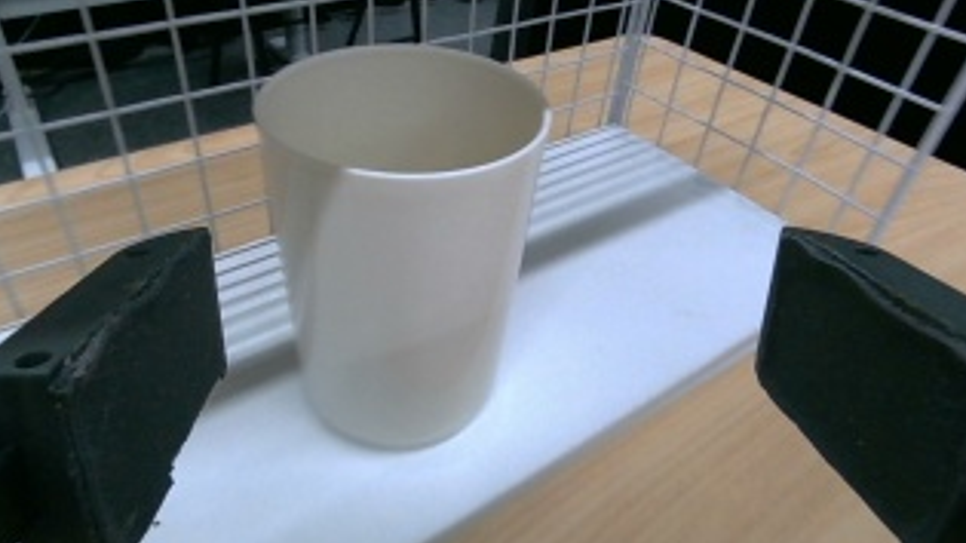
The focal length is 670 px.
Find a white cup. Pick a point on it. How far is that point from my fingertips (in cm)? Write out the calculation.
Where the fingertips would meet: at (507, 291), depth: about 11.2 cm
White cup: at (400, 127), depth: about 20.7 cm
Ahead = object depth - fingertip depth = 20.7 - 11.2 = 9.5 cm
Right of the fingertips: about -2.5 cm
Down from the fingertips: about -4.9 cm
Distance = sqrt(ahead^2 + right^2 + down^2) = sqrt(9.5^2 + (-2.5)^2 + (-4.9)^2) = 11.0 cm
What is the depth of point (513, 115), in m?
0.18
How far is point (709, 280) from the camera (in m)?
0.29
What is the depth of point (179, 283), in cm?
8.6
